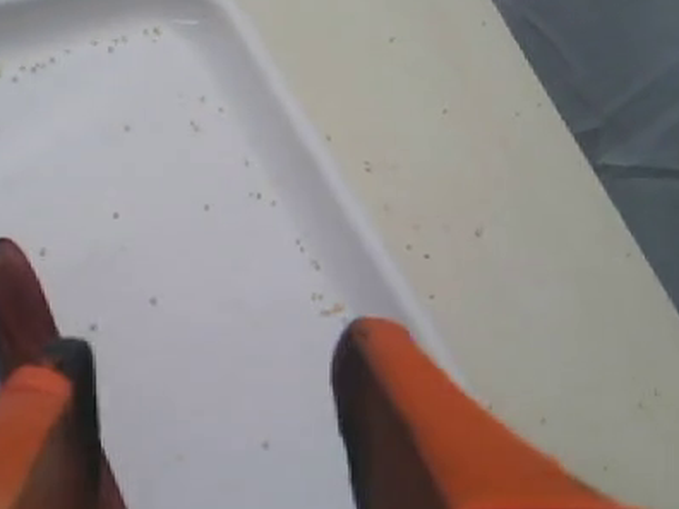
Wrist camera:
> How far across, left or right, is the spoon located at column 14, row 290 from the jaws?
Left: 4.6 cm
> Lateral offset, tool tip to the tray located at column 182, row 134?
Left: 0.9 cm
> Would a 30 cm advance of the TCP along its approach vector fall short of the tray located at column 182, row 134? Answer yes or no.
No
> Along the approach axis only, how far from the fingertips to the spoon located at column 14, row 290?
Around 6.8 cm
